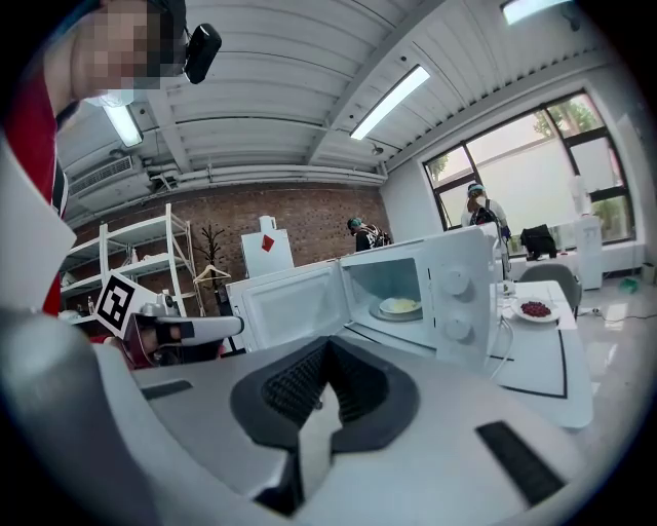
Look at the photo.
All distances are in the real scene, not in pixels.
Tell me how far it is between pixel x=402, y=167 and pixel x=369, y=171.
The 3D distance between pixel x=402, y=167 and pixel x=369, y=171 comes to 0.73 metres.
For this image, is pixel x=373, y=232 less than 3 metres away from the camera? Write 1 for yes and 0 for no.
1
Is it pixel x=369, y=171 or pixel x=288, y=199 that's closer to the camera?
Comparing how far pixel x=369, y=171 and pixel x=288, y=199 are from the camera, the nearer is pixel x=288, y=199.
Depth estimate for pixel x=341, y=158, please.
The depth of pixel x=341, y=158 is 2.58 metres.
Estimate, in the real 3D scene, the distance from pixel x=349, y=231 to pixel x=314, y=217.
The Euclidean distance from pixel x=349, y=231 to pixel x=314, y=217 measures 0.72 metres.
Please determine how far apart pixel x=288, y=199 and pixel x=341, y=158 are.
The straight-line distance between pixel x=288, y=199 and pixel x=341, y=158 is 1.27 metres.
